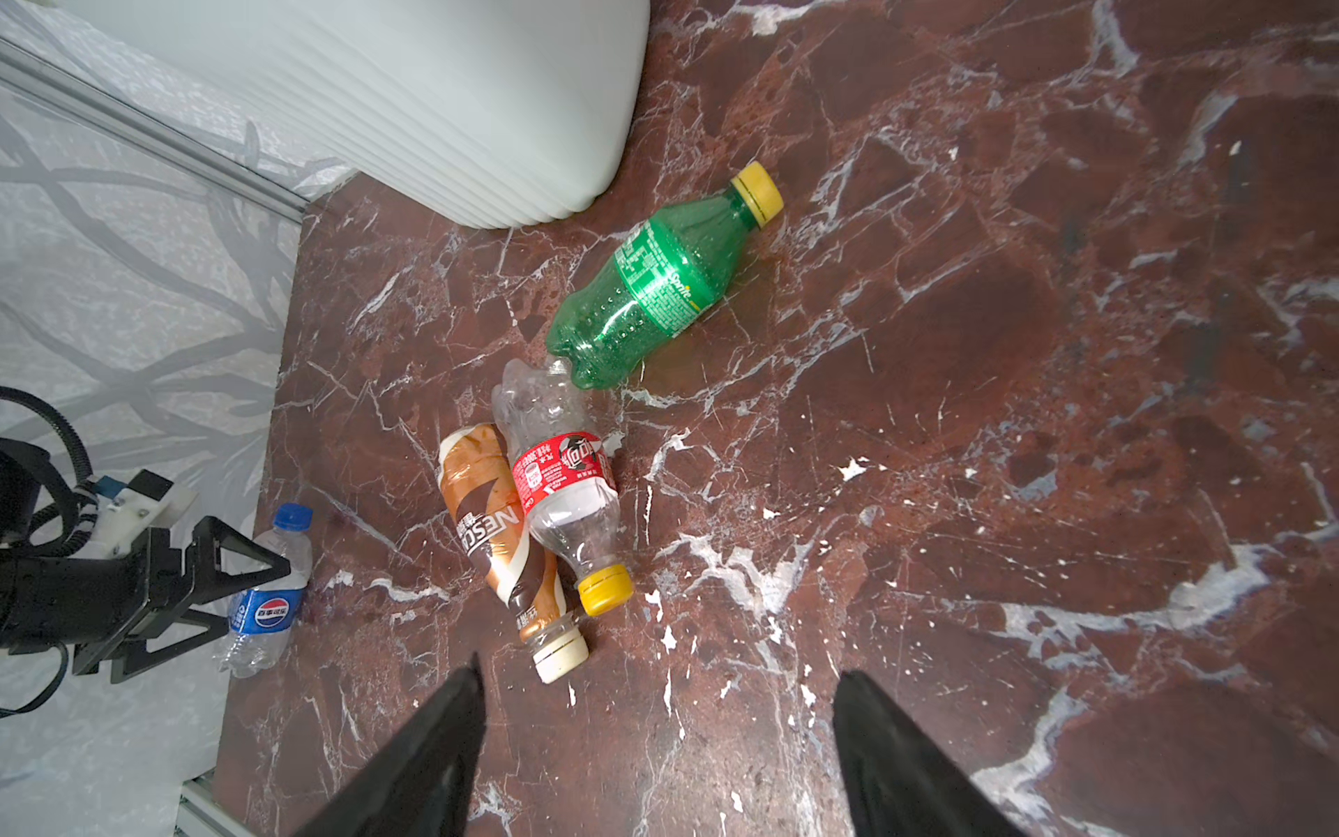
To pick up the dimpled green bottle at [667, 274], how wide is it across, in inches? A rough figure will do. 2 in
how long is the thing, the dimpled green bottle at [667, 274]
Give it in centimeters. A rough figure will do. 15 cm
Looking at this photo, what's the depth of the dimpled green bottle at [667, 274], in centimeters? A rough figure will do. 26 cm
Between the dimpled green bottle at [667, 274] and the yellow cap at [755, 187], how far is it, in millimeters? 65 mm
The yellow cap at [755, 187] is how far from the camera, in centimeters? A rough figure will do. 26 cm
